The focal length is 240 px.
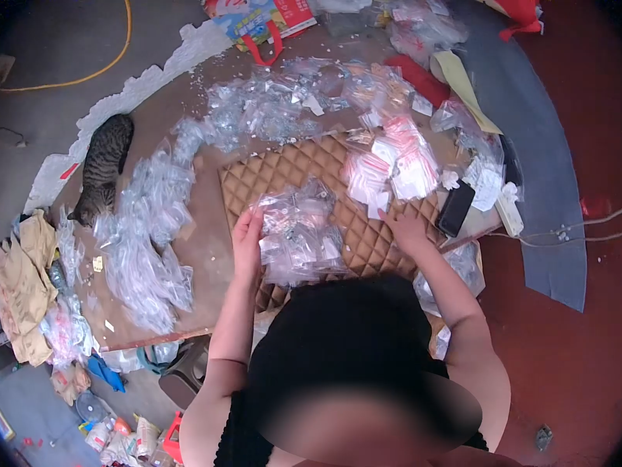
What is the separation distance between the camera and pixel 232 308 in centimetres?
39.9

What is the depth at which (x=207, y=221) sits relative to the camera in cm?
66.4

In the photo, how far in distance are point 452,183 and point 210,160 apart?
0.682 meters

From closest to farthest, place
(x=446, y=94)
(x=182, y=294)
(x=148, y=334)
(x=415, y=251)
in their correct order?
(x=415, y=251)
(x=446, y=94)
(x=182, y=294)
(x=148, y=334)

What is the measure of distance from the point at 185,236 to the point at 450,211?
792 millimetres

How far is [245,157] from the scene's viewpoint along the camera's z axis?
617mm

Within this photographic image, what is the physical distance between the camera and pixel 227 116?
601mm

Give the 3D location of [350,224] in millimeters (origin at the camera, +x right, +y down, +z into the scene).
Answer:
(103, -23, 618)

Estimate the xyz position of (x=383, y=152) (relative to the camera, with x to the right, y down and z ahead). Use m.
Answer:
(0.188, -0.213, 0.581)

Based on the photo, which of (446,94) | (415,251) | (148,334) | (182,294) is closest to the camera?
(415,251)

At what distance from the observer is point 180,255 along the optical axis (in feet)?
2.271

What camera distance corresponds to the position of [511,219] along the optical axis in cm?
52.3

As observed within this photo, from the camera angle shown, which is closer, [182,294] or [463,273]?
[182,294]

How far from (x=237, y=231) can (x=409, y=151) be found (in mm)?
472

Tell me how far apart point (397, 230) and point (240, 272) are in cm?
35.3

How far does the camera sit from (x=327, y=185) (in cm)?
60.6

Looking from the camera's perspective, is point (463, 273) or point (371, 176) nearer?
point (371, 176)

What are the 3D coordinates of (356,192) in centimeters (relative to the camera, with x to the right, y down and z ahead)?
(11.6, -10.5, 60.4)

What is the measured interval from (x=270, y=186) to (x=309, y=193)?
12.0 cm

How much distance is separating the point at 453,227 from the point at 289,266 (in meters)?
0.463

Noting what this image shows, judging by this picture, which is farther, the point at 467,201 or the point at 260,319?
the point at 260,319

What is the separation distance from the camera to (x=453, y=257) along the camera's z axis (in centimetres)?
80.9

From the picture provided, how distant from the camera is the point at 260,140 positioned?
0.617m
